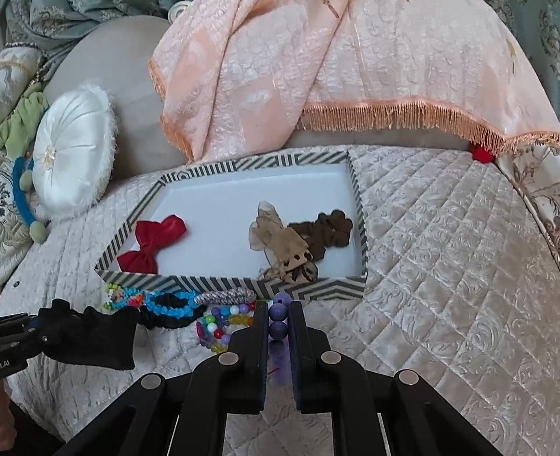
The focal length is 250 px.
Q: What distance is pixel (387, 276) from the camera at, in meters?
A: about 0.23 m
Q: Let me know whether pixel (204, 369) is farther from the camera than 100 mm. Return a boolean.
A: false
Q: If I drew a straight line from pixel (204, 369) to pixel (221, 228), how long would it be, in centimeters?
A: about 27 cm
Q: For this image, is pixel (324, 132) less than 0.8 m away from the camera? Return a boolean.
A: true
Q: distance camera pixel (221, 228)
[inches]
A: about 13 in
